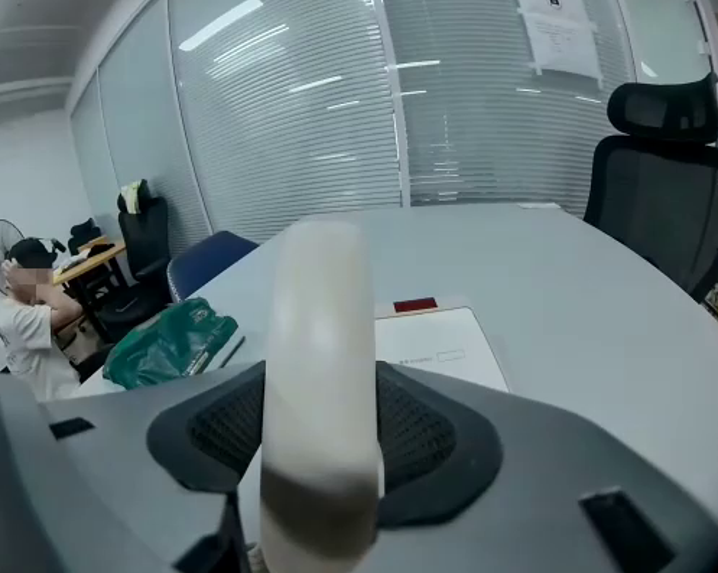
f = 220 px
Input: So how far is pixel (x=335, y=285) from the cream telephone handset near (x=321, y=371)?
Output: 3.6 cm
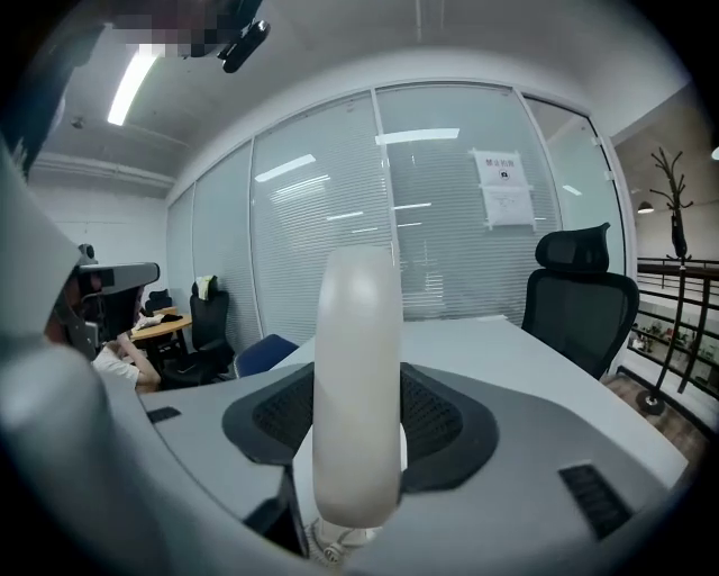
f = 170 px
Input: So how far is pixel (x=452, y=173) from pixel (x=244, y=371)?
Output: 132.1 cm
